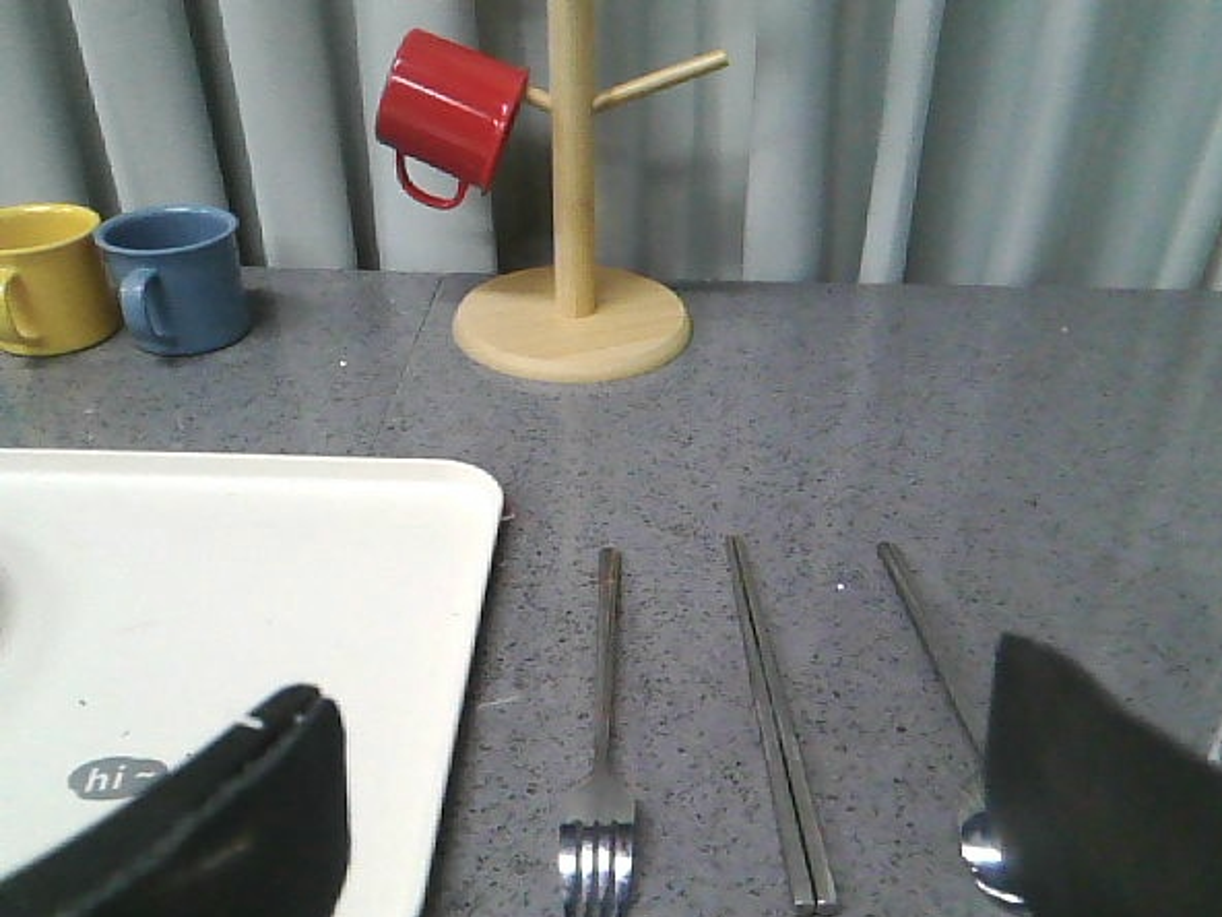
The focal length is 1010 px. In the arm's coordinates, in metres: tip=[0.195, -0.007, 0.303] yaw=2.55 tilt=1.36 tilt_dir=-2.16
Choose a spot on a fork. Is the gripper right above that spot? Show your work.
Fork: at (599, 806)
Spot straight below the gripper: below the picture
Error right in the picture ≈ -0.027 m
Error up in the picture ≈ 0.144 m
Picture right, in the arm's axes = (cos(yaw), sin(yaw)) = (cos(2.55), sin(2.55)) = (-0.830, 0.558)
Picture up, in the arm's axes = (-sin(yaw), cos(yaw)) = (-0.558, -0.830)
Move = error right · picture right + error up · picture up = -0.027 · (-0.830, 0.558) + 0.144 · (-0.558, -0.830) = (-0.058, -0.135) m
Goal = tip + move = (0.195, -0.007) + (-0.058, -0.135) = (0.137, -0.142) m
Length of the move = √((-0.058)² + (-0.135)²) = 0.147 m
Lined up (within 0.02 m)? 0.147 ≥ 0.02, so no
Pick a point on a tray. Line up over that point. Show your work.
Tray: at (176, 587)
Spot straight below the gripper: below the picture
Error right in the picture ≈ -0.209 m
Error up in the picture ≈ 0.251 m
Picture right, in the arm's axes = (cos(yaw), sin(yaw)) = (cos(2.55), sin(2.55)) = (-0.830, 0.558)
Picture up, in the arm's axes = (-sin(yaw), cos(yaw)) = (-0.558, -0.830)
Move = error right · picture right + error up · picture up = -0.209 · (-0.830, 0.558) + 0.251 · (-0.558, -0.830) = (0.033, -0.325) m
Goal = tip + move = (0.195, -0.007) + (0.033, -0.325) = (0.228, -0.332) m
Length of the move = √(0.033² + (-0.325)²) = 0.327 m
Lined up before the move (within 0.02 m)? 0.327 ≥ 0.02, so no
